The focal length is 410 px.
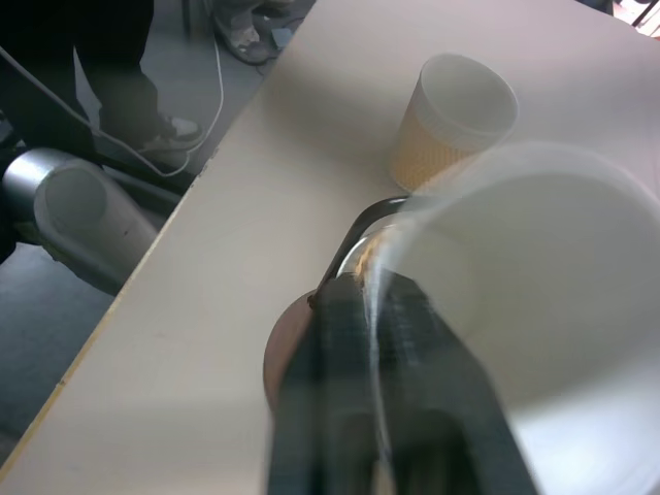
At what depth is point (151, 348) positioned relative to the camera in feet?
0.756

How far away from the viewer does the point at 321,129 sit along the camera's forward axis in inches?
13.02

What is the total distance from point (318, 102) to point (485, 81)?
0.133m

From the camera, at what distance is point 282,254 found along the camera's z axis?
0.273 m

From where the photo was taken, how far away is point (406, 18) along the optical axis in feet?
1.412

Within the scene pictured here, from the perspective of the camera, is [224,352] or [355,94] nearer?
[224,352]

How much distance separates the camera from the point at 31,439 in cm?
20.0

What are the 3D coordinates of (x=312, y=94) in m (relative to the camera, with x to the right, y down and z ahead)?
(-0.012, -0.132, 0.346)

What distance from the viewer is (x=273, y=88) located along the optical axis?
1.115ft

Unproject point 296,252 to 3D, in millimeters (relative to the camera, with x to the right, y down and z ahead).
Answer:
(-21, 2, 276)

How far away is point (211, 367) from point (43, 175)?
239mm

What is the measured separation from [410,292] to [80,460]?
211 mm

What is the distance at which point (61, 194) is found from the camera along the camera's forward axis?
0.349m

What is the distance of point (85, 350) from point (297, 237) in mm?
142

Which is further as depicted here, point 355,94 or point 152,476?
point 355,94

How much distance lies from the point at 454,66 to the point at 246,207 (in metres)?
0.172

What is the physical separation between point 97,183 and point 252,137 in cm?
17.1

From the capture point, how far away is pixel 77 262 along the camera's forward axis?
0.385 m

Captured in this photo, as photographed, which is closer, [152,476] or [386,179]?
[152,476]

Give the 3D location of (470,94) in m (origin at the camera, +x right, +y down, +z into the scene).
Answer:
(0.097, -0.105, 0.275)

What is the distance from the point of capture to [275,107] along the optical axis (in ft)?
1.085

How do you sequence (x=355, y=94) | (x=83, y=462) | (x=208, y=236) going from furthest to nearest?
(x=355, y=94) > (x=208, y=236) > (x=83, y=462)

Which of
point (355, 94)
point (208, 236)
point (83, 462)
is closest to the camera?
point (83, 462)
